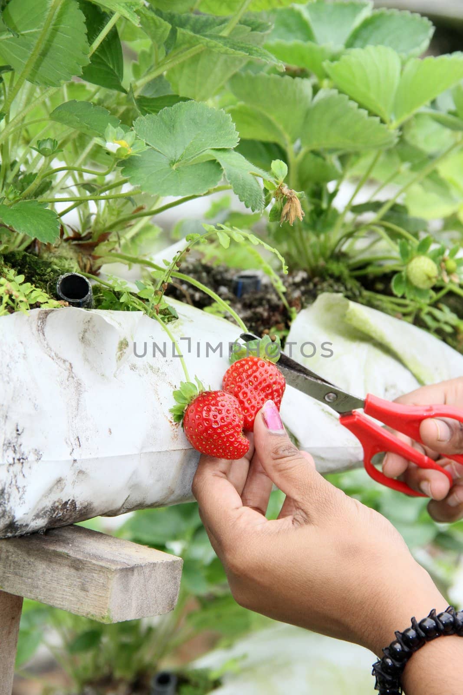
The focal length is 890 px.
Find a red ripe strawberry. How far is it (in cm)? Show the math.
Pixel: (254, 383)
Opposite edges: (245, 429), (266, 336)
Span in the image = √((266 − 245)² + (429 − 336)²) = 95 px
Real span ≈ 3.9 cm
Depth = focal length × real span ÷ span in the image = 890 × 3.9 ÷ 95 = 36.5 cm
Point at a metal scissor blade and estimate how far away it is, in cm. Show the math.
Pixel: (313, 383)
Opposite edges: (241, 337), (355, 409)
Span in the image = √((355 − 241)² + (409 − 337)²) = 135 px
Real span ≈ 6.1 cm
Depth = focal length × real span ÷ span in the image = 890 × 6.1 ÷ 135 = 40.2 cm
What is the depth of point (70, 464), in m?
0.326
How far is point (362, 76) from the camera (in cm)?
45.7
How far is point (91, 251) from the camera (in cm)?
40.9
